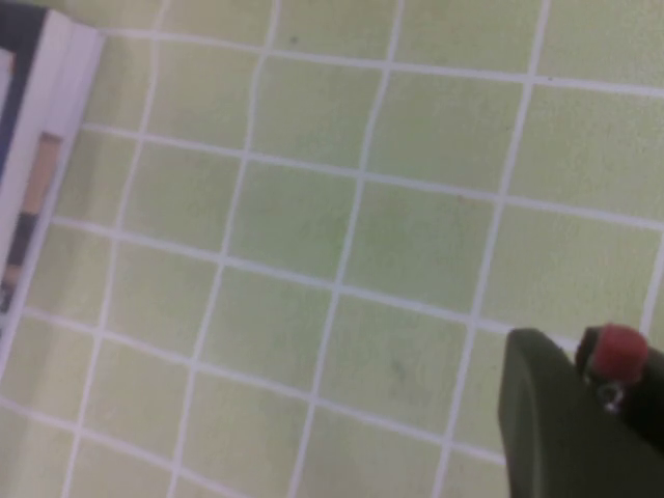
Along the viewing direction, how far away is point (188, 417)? roughly 23.7 cm
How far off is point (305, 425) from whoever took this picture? roughly 22.1 cm
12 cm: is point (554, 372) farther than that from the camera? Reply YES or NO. NO
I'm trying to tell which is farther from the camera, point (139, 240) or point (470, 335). point (139, 240)
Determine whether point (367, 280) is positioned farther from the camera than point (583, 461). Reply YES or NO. YES
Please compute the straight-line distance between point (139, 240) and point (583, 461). roughly 20.9 cm
